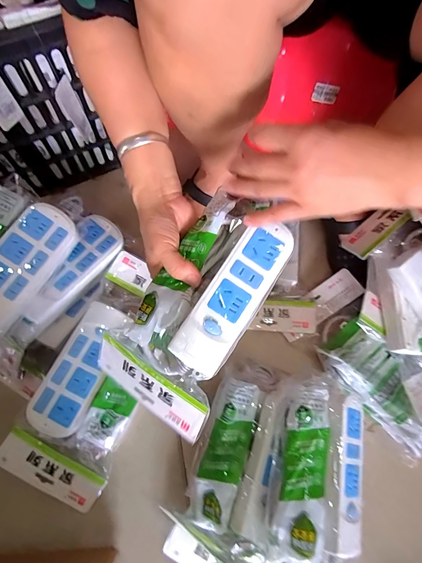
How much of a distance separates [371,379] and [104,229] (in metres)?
0.47

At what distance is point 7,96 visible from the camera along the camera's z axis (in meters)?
0.43

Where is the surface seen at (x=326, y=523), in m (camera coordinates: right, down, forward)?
(0.123, 0.257, 0.324)

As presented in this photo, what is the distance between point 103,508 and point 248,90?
553 millimetres

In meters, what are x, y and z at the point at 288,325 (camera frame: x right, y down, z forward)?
(0.131, 0.075, 0.530)

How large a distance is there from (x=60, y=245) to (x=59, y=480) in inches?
13.10

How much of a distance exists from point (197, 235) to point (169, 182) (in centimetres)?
6.9

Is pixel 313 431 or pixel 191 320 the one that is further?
pixel 313 431

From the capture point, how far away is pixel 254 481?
1.193 ft

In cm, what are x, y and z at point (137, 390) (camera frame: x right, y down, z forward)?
(-8.3, 12.2, 34.6)

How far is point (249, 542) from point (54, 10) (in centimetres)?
66.3

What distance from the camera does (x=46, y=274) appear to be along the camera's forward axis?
43.4cm

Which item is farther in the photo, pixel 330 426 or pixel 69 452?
pixel 69 452

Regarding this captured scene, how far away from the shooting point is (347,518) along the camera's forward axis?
34.2 cm

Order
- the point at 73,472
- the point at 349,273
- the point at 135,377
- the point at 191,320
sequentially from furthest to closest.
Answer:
the point at 349,273 → the point at 73,472 → the point at 135,377 → the point at 191,320

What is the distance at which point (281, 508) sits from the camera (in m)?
0.33

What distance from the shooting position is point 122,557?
0.41 metres

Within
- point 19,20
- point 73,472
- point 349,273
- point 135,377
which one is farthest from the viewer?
point 349,273

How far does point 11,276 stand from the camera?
1.374 ft

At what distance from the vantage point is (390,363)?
1.598 feet

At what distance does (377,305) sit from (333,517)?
287mm

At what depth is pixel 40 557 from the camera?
386 millimetres

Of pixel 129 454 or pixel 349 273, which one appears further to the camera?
pixel 349 273
